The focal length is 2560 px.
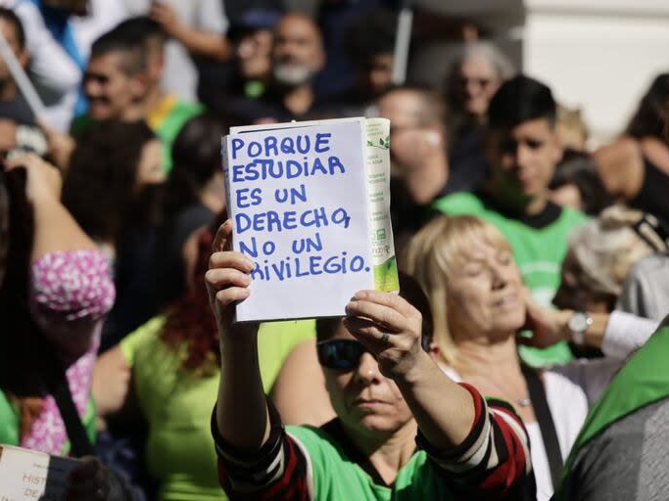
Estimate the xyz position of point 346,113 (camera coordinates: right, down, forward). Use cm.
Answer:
(6, -72, 1341)

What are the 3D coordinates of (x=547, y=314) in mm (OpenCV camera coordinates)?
(633, 191, 7627)

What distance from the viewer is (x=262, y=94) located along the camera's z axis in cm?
1428

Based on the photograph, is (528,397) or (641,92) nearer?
(528,397)

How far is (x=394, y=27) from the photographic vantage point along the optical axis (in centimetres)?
1457

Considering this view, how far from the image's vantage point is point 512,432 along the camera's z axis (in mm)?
5110

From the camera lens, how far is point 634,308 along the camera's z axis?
25.5 ft

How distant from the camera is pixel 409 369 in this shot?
4571mm

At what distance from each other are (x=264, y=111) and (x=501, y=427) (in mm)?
8776

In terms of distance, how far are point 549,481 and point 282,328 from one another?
1.74m

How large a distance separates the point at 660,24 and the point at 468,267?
7972 mm

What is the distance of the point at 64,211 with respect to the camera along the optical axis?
7057 millimetres

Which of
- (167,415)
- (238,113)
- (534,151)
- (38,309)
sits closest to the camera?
(38,309)

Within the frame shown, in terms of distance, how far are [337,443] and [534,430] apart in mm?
1160

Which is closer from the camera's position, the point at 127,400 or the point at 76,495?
the point at 76,495

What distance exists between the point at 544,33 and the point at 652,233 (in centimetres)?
598

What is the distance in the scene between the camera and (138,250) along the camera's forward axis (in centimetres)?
1082

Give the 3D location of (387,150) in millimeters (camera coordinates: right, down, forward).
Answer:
(98, -186, 4746)

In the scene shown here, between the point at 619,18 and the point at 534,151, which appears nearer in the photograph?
the point at 534,151

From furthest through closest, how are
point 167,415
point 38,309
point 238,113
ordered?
point 238,113 > point 167,415 > point 38,309

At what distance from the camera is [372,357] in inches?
221

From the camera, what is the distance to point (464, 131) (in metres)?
13.0

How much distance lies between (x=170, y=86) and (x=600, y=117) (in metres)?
2.56
